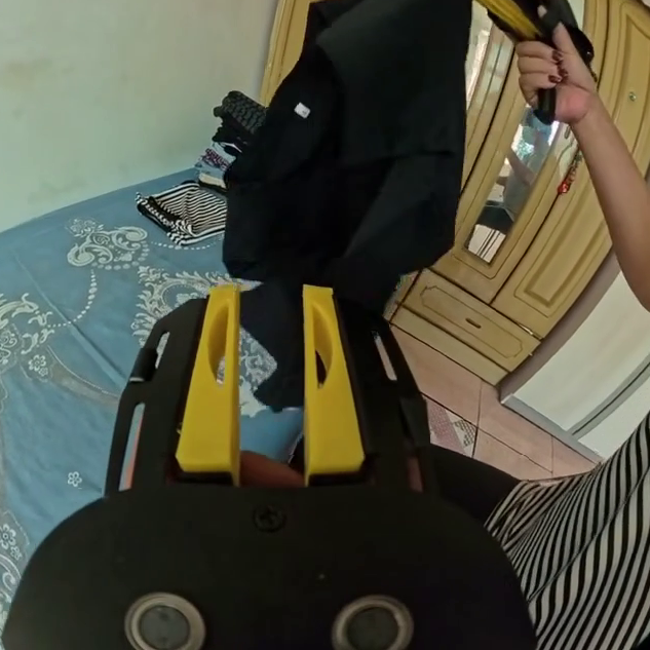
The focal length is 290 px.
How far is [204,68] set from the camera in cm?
86.5

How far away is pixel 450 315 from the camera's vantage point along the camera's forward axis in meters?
1.654

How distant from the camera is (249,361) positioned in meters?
0.588

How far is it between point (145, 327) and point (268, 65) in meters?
1.394

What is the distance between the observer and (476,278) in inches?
57.73

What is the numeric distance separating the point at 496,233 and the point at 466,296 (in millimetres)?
390

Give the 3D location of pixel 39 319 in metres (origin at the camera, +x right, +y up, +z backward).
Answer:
(-0.641, -0.005, -0.444)

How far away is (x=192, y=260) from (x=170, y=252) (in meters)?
0.081

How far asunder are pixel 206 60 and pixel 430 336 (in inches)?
75.32

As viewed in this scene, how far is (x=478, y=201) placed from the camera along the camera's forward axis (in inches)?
42.68

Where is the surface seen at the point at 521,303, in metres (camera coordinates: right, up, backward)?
(1.120, 0.095, -1.455)

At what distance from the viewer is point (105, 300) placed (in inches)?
21.96

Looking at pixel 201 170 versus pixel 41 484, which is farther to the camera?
pixel 201 170

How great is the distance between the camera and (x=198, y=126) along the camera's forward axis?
41.73 inches

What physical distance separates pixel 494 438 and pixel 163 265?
1.882 meters

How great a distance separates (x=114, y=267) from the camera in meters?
0.636

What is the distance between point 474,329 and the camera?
164.8 centimetres

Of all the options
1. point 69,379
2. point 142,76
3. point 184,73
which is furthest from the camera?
point 184,73

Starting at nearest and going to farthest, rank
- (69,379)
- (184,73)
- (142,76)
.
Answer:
(69,379) < (142,76) < (184,73)

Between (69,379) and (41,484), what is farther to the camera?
(69,379)

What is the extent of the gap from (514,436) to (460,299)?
0.960 metres

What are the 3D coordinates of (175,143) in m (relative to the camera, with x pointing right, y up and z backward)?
(-0.651, 0.820, -1.014)
